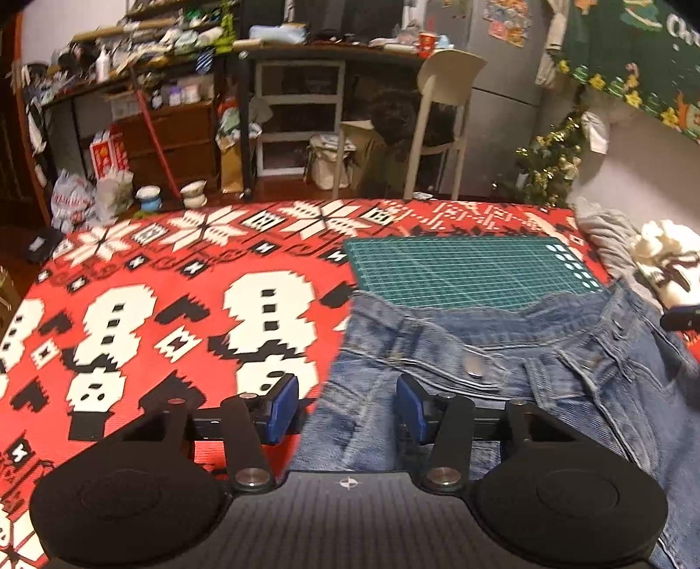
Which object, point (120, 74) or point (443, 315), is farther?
point (120, 74)

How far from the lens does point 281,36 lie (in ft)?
3.059

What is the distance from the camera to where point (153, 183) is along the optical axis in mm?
1316

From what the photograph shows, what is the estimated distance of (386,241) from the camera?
313 millimetres

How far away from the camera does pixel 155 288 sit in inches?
9.41

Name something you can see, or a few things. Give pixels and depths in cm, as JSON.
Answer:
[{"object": "cluttered desk", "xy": [333, 48], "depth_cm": 106.1}, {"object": "metal button", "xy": [475, 366], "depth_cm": 19.0}, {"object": "red blanket", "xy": [175, 315], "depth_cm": 22.0}, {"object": "jeans", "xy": [503, 377], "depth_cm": 18.6}]

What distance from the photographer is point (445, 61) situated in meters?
0.678

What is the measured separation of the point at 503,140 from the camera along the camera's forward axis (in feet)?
4.542

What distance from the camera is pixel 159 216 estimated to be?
32.4 centimetres

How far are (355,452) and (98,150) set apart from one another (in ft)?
6.130

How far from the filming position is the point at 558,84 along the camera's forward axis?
39.68 inches

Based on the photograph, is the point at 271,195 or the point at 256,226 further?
the point at 271,195

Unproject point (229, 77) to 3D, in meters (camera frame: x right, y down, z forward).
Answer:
(-0.579, -1.107, 1.215)

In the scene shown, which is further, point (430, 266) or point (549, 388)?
point (430, 266)

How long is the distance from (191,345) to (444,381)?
0.165 m

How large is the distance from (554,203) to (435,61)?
3.366 feet

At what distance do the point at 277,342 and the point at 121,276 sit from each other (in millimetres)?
172

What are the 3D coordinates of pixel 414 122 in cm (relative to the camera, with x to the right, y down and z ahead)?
(18.7, -52.3, 81.4)
